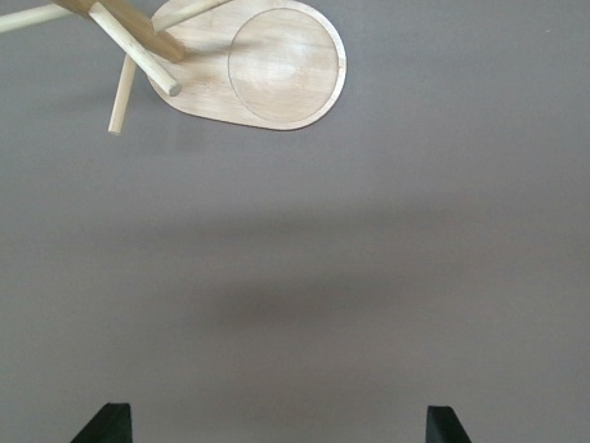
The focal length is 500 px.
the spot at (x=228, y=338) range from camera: 0.607m
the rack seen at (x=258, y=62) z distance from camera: 0.539m
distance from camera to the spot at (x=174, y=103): 0.550m
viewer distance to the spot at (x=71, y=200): 0.574m
